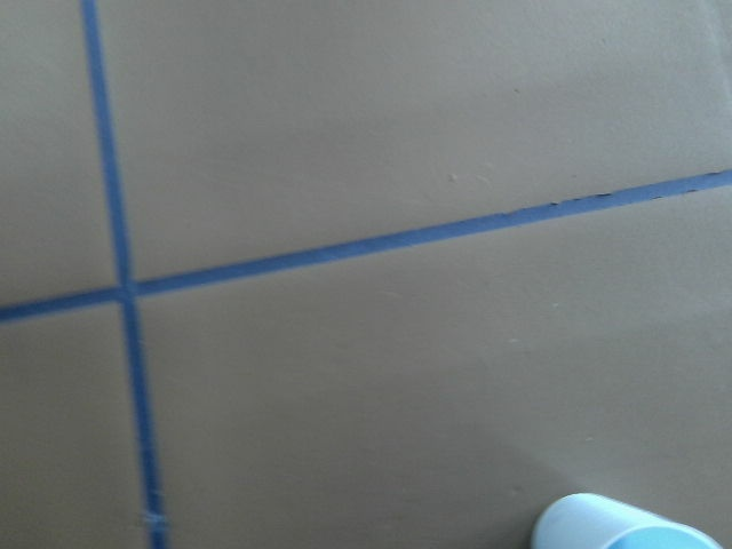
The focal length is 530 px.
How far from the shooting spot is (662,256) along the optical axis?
333 millimetres

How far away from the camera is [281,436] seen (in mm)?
314

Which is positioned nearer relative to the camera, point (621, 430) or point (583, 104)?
point (621, 430)

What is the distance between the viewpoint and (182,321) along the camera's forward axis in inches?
12.62

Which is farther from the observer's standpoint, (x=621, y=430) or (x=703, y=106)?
(x=703, y=106)

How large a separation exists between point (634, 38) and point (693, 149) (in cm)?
8.3

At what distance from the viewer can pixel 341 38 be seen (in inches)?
13.57

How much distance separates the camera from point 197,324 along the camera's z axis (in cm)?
32.1

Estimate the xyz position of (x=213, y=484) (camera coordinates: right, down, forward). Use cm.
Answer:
(-8.9, 12.1, 31.0)

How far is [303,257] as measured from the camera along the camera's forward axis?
12.89 inches

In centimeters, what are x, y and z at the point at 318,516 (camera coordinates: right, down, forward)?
(-2.8, 13.9, 30.9)

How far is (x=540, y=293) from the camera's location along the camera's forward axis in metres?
0.328

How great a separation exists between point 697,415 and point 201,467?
298 mm

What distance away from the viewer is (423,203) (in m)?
0.333

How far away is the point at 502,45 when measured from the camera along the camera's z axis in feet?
1.138

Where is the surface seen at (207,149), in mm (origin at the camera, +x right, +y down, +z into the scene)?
(-100, -81, 334)

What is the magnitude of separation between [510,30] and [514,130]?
0.225ft

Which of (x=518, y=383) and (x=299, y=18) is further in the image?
(x=299, y=18)

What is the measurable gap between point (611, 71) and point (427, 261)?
0.175 m

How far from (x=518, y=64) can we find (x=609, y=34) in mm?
65

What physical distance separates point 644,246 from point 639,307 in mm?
38
